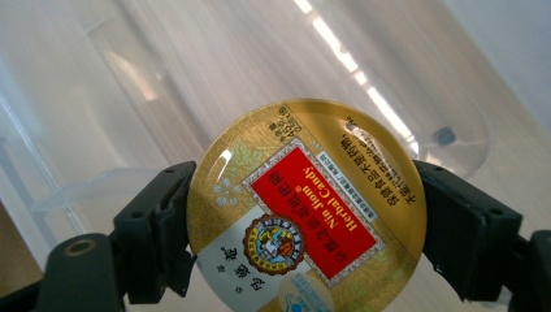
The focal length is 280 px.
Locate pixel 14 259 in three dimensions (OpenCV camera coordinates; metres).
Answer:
(-0.174, 0.069, 0.188)

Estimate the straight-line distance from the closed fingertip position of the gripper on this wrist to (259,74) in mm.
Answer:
88

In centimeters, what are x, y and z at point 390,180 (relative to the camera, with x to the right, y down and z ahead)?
(2.9, 0.6, 7.0)

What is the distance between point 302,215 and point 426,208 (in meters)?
0.036

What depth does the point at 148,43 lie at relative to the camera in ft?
0.594

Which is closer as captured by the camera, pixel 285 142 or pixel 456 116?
pixel 285 142

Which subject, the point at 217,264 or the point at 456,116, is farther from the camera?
the point at 456,116

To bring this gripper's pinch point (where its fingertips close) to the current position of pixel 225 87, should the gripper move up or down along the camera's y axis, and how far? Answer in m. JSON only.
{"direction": "up", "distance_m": 0.052}

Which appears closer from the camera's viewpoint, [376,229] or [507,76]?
[376,229]

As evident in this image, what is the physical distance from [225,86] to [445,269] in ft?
0.483

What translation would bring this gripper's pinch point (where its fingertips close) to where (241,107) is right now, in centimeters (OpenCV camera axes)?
(-3.0, -3.9, 6.2)

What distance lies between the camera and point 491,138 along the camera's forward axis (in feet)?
0.550

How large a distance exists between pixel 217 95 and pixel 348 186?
0.418 ft

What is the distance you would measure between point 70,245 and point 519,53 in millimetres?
236

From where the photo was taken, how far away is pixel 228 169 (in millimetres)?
71

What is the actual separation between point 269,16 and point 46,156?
170 mm

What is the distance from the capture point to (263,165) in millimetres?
70

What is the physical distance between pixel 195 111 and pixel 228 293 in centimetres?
12.8

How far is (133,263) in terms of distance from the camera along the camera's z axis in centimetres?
6.3

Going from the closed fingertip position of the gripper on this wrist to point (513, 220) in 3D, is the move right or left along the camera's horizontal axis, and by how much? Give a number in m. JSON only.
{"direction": "right", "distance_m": 0.042}

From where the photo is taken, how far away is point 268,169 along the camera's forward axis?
70 mm

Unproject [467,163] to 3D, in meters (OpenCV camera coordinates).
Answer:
(0.114, 0.004, 0.166)

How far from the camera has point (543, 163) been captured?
0.165 metres

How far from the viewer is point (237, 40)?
177 mm

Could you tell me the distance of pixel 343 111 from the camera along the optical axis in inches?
2.80
